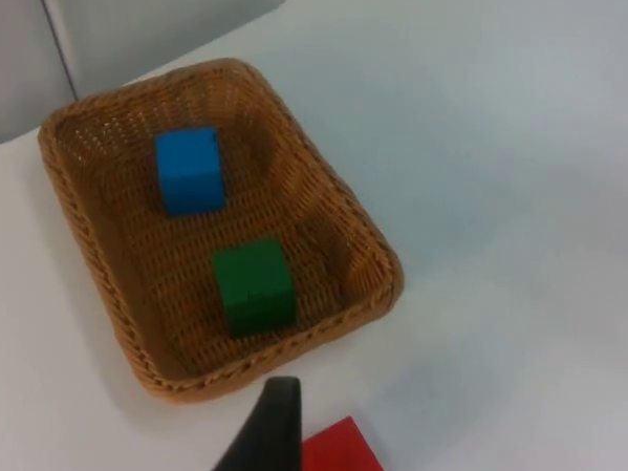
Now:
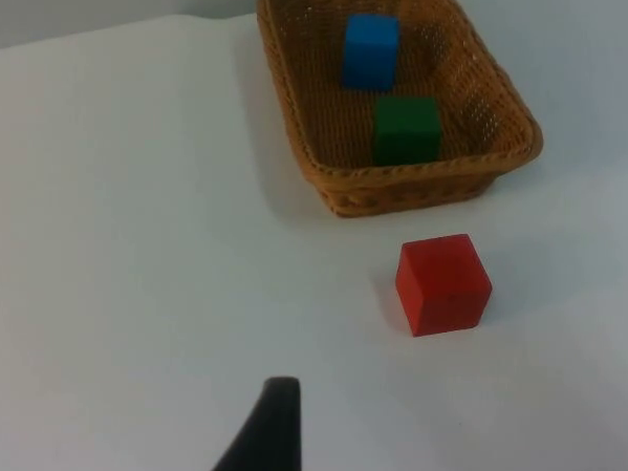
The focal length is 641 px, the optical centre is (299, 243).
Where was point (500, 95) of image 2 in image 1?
[346, 214]
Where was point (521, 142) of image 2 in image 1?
[381, 278]
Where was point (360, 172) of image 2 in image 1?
[215, 376]
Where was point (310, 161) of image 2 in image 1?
[154, 375]
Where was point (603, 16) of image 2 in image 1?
[423, 48]
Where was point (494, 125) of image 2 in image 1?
[346, 245]
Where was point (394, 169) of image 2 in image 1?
[254, 358]
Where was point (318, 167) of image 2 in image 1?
[164, 384]
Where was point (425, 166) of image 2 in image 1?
[287, 344]
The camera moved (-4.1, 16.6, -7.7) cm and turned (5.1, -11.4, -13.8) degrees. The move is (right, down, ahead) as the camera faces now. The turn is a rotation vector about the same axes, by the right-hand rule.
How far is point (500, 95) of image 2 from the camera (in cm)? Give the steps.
In image 1: (346, 214)
Lens distortion: small
Corrected for the turn = (346, 214) rotated by (-5.1, 11.4, 13.8) degrees = (476, 299)
Shift in y = 299 - 95 = 204 px
Pixels from centre = 299 - 243 = 56 px
Depth = (focal length * move down - pixels from centre * move ahead) / shift = (641 * 16.6 - 56 * (-7.7)) / 204 = (10640.6 - (-431.2)) / 204 = 11071.8 / 204 = 54.3 cm
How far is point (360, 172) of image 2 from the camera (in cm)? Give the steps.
In image 1: (215, 376)
Lens distortion: small
Corrected for the turn = (215, 376) rotated by (-5.1, 11.4, 13.8) degrees = (305, 426)
Shift in y = 426 - 172 = 254 px
Pixels from centre = 426 - 243 = 183 px
Depth = (focal length * move down - pixels from centre * move ahead) / shift = (641 * 16.6 - 183 * (-7.7)) / 254 = (10640.6 - (-1409.1)) / 254 = 12049.7 / 254 = 47.4 cm
